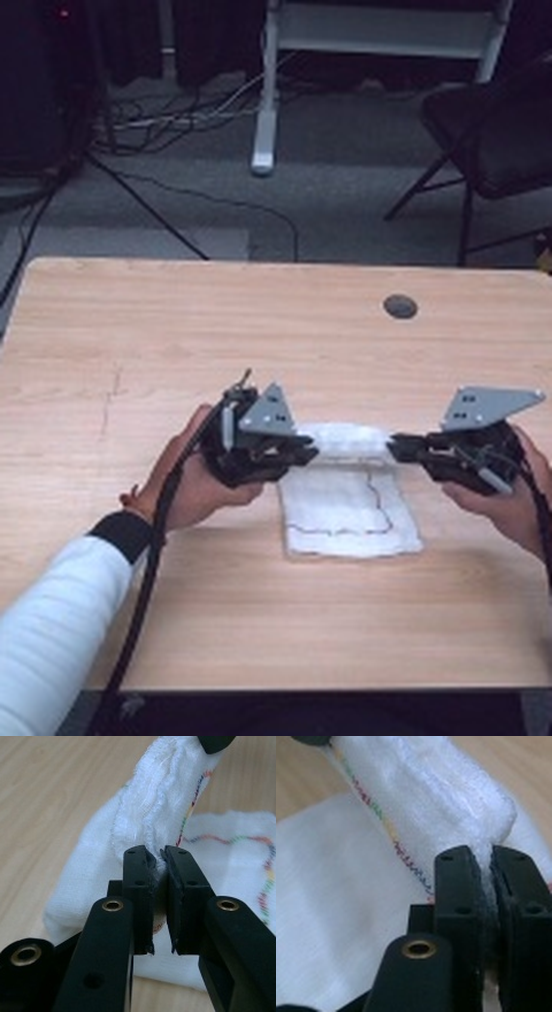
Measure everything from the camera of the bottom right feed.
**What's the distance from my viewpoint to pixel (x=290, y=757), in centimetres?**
25.4

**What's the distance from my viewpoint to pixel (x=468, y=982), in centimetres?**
7.3

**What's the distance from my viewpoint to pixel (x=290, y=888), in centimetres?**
20.3

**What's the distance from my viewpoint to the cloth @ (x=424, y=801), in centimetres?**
11.0

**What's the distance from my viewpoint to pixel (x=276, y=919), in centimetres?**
19.5

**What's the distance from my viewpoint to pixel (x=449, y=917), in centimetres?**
7.1

